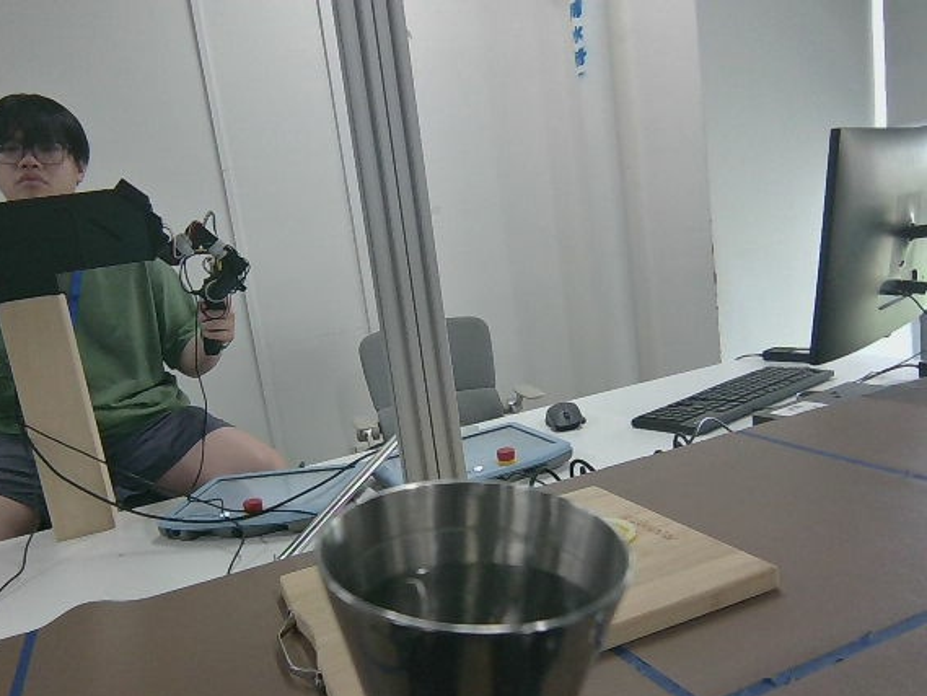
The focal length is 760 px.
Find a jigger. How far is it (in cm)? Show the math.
Position in the image: (479, 647)
Opposite edges: (342, 631), (603, 631)
Size in pixels = 603 − 342 = 261 px
Physical size ≈ 6.4 cm
Distance = focal length × physical size ÷ size in pixels = 760 × 6.4 ÷ 261 = 18.6 cm
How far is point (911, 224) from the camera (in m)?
1.187
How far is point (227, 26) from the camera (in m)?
2.465
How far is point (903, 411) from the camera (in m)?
0.903
